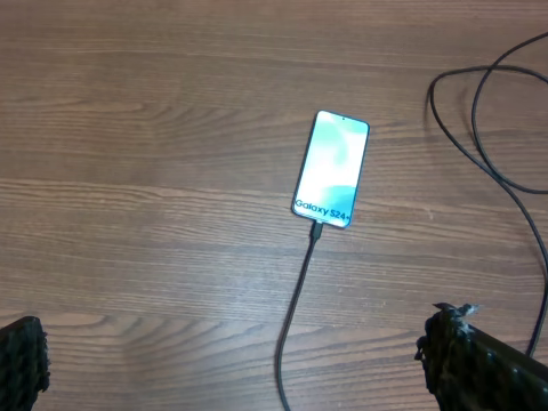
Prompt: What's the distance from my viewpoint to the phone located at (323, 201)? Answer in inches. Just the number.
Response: 18.7

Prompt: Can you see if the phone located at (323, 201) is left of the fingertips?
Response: no

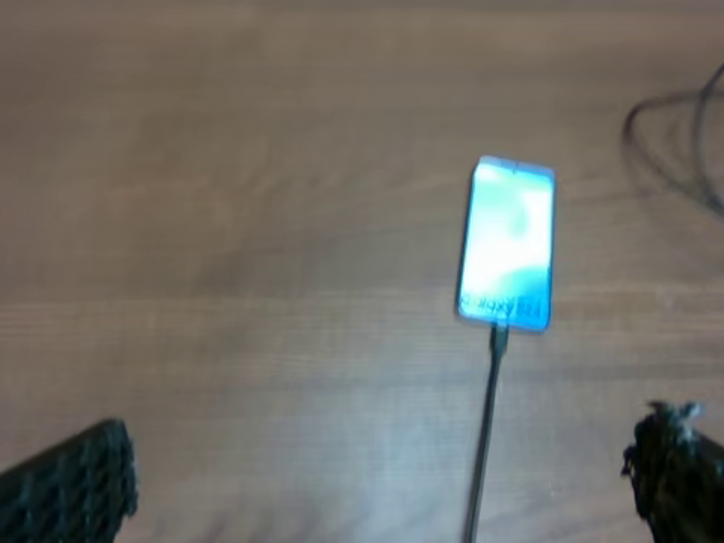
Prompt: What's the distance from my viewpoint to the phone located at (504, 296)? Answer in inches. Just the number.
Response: 15.7

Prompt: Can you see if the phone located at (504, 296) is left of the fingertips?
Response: no

